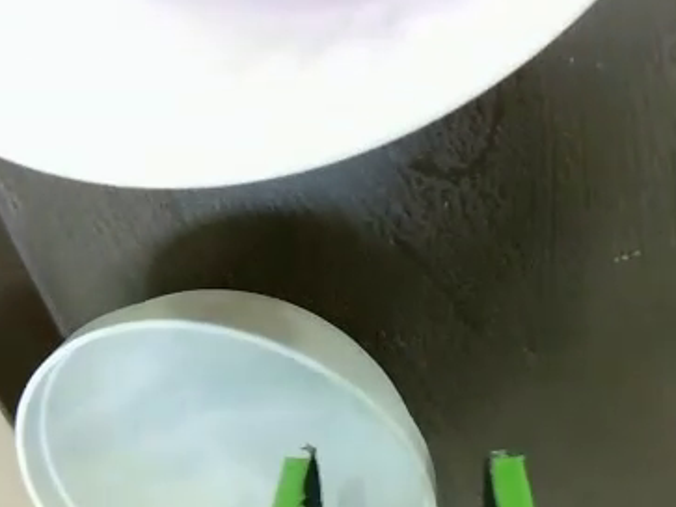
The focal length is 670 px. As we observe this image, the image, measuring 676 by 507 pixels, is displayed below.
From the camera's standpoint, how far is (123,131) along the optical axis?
0.063 metres

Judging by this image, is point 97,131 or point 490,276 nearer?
point 97,131

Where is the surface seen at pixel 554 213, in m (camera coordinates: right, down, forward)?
(0.058, -0.011, 0.175)

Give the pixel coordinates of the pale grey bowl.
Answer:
[189,448]

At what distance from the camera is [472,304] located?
0.619 feet

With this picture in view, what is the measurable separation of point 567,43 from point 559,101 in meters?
0.015

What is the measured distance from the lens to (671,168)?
166mm

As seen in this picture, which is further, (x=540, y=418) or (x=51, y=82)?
(x=540, y=418)

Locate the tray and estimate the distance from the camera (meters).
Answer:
[663, 263], 0.177 meters

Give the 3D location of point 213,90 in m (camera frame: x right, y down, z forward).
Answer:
(-0.012, -0.015, 0.062)

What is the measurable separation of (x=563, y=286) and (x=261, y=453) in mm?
96

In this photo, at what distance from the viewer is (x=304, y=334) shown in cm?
13.6

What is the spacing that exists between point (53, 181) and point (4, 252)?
30 mm

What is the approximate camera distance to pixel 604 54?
15.7 cm

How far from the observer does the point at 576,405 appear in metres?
0.198

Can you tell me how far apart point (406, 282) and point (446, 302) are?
0.013 m

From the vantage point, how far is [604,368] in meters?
0.192

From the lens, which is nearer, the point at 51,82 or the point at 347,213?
the point at 51,82

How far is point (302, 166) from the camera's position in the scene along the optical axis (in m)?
0.061
